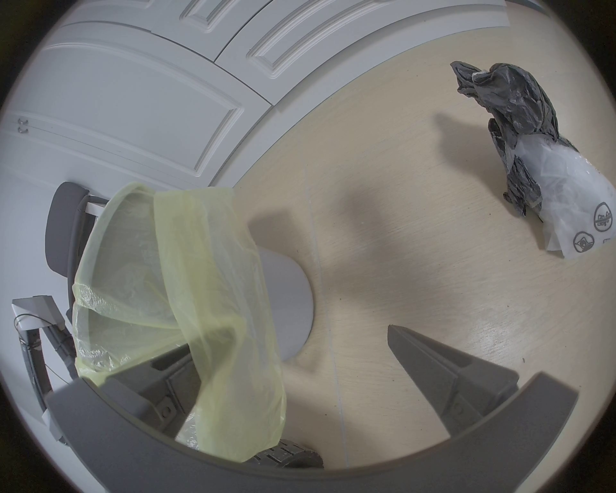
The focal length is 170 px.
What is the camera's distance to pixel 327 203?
26.1 cm

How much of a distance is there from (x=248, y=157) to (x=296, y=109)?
216 millimetres

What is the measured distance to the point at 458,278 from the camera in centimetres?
12.6

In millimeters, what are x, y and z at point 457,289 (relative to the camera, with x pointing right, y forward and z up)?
(144, 124, -41)

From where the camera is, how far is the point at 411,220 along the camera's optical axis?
0.560 feet

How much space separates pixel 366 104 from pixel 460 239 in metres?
0.299

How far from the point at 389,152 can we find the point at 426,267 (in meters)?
0.167

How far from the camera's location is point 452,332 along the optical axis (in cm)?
11.7

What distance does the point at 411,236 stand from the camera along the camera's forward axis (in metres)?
0.167

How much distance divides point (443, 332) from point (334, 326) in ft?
0.421

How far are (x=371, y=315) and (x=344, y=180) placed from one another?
197 mm

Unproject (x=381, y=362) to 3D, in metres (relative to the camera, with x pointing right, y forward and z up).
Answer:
(0.082, 0.153, -0.127)

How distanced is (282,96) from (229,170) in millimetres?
306

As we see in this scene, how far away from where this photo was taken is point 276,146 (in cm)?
44.2

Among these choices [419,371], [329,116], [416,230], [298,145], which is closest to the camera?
[419,371]

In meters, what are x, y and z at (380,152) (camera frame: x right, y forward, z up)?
(0.108, 0.214, 0.139)

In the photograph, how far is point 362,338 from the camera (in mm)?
176

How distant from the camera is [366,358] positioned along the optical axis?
16.4 cm

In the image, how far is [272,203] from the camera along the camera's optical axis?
373 millimetres

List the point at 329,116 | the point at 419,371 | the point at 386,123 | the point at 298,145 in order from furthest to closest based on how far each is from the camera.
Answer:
the point at 298,145 > the point at 329,116 > the point at 386,123 > the point at 419,371

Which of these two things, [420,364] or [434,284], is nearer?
[420,364]

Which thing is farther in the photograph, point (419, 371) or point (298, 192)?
point (298, 192)

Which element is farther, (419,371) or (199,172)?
(199,172)
